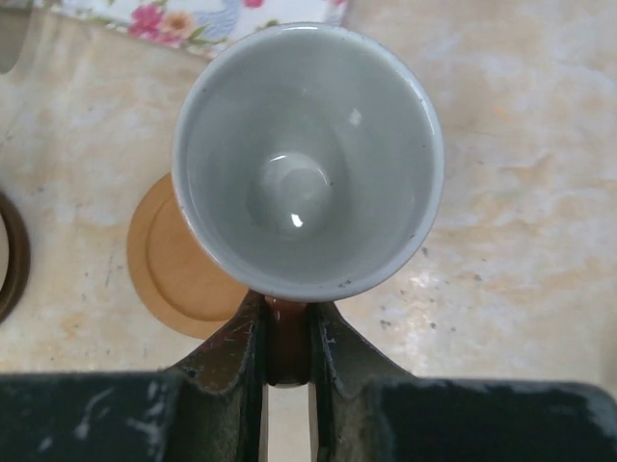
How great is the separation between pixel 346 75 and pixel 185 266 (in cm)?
13.9

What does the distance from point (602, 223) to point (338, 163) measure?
0.164 meters

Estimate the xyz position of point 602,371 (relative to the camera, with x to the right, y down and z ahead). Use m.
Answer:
(0.146, 0.070, 0.206)

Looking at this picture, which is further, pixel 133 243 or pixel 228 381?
pixel 133 243

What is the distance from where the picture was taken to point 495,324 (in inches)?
8.17

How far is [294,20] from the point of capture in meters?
0.212

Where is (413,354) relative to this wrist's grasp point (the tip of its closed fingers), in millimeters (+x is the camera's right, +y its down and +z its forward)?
(58, 40, 59)

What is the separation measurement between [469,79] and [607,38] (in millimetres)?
73

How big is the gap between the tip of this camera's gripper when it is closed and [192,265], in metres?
0.078

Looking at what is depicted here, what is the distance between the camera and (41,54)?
21.6 cm

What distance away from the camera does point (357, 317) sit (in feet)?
0.685

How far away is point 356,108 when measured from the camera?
4.18 inches

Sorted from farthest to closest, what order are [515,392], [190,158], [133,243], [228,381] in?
[133,243] → [190,158] → [228,381] → [515,392]

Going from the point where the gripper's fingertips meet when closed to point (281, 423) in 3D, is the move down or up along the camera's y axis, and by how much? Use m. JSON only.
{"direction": "down", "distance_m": 0.075}

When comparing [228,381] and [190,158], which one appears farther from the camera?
[190,158]

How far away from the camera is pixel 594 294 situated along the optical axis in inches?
8.15

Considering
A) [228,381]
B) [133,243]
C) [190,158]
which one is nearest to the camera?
[228,381]

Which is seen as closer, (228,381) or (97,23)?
(228,381)

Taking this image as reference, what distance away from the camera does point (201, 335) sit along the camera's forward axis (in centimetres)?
20.5

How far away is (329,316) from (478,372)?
13.5cm

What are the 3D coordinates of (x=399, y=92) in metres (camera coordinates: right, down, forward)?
(0.021, -0.032, 0.096)

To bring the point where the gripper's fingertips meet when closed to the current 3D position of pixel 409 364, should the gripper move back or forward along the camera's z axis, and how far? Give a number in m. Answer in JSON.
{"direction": "forward", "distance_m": 0.059}

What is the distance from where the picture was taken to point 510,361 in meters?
0.207

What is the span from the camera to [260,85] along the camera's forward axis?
103 millimetres

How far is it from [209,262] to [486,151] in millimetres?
150

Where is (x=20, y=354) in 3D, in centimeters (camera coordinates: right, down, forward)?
(-14.8, 6.4, 21.1)

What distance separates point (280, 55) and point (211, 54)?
0.132m
